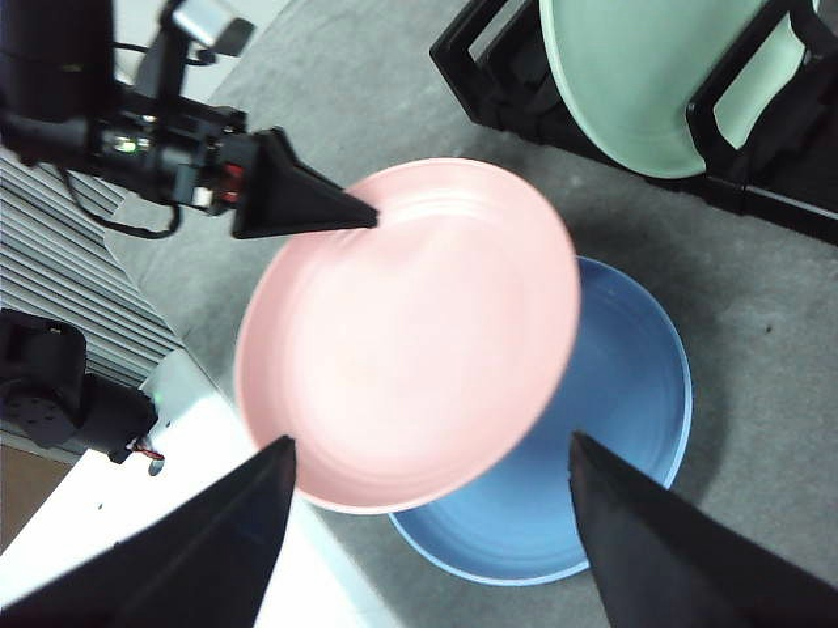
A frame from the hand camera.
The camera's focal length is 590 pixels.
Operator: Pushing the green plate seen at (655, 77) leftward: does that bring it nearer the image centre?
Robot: yes
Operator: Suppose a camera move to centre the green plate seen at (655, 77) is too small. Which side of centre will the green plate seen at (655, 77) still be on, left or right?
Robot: right
